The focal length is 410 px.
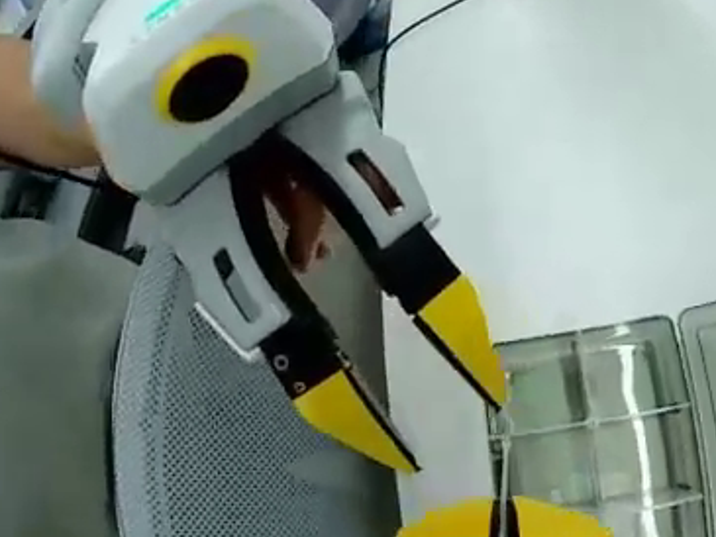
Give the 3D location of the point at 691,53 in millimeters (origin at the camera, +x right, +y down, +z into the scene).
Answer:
(320, -247, 287)

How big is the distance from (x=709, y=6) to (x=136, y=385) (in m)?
0.687

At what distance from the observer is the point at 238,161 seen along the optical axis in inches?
5.56

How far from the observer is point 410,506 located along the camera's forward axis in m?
0.254

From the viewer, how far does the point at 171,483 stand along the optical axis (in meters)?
0.217

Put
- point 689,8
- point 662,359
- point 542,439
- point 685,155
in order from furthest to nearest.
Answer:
point 689,8, point 685,155, point 542,439, point 662,359

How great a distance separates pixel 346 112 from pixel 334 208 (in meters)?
0.034

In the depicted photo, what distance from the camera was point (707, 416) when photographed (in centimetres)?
15.8

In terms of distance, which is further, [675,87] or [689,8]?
[689,8]

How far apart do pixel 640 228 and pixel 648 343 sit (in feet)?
0.299

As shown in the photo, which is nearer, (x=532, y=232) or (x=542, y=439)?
(x=542, y=439)

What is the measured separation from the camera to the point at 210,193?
0.447ft

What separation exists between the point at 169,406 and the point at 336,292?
15.8cm

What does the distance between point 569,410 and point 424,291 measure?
0.170 m

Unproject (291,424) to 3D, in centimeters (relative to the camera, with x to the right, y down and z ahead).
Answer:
(-5.3, 10.8, 28.1)

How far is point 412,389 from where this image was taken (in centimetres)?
28.8

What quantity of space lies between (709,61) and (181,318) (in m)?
0.525

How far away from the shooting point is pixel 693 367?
0.566ft

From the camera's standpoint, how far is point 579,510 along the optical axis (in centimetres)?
20.0

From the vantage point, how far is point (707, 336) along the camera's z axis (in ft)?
0.563

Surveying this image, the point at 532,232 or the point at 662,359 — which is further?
the point at 532,232

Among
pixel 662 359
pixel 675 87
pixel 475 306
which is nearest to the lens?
pixel 475 306

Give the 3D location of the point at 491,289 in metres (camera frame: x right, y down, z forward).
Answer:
(0.097, 0.015, 0.289)
